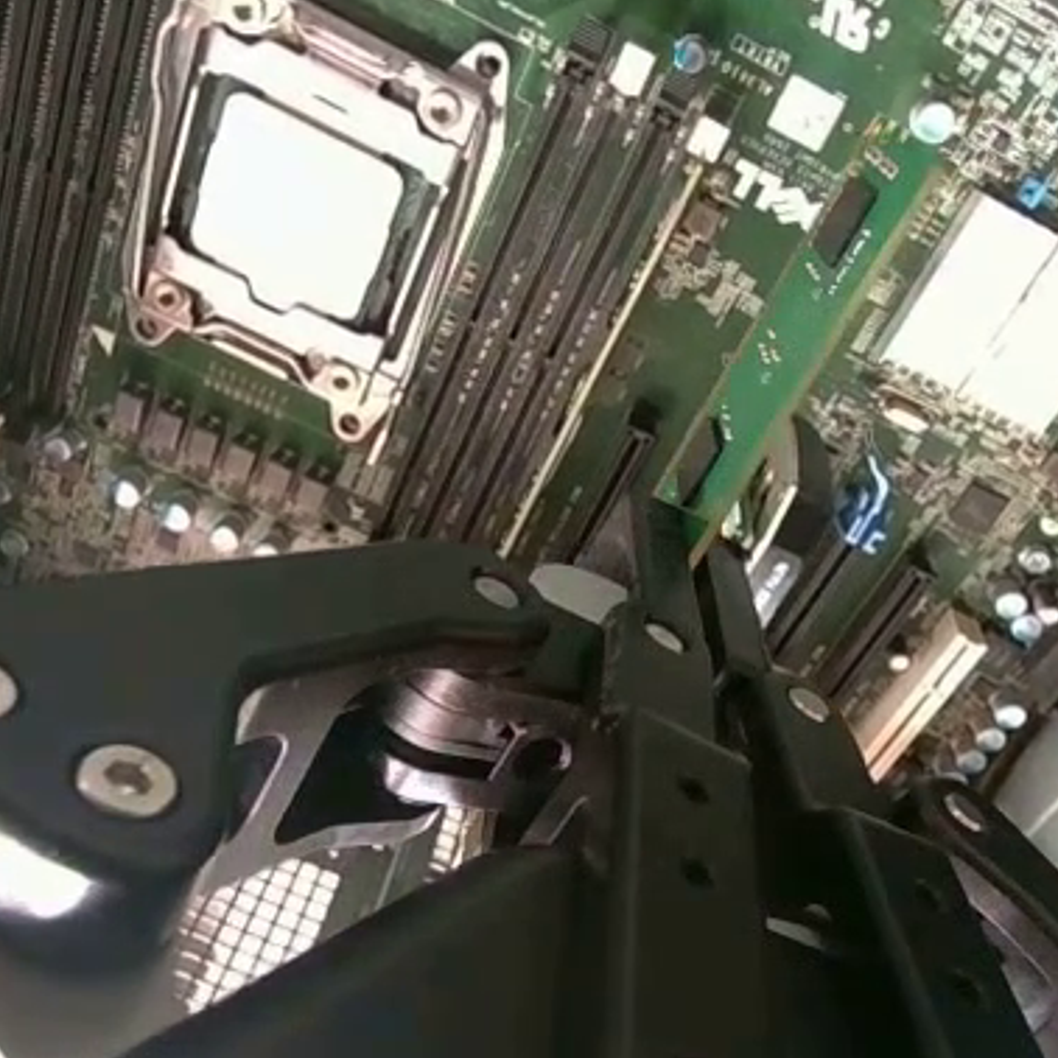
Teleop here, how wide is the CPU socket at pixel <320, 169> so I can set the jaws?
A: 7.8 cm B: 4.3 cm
A
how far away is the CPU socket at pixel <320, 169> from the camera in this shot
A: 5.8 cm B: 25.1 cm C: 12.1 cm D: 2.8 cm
B
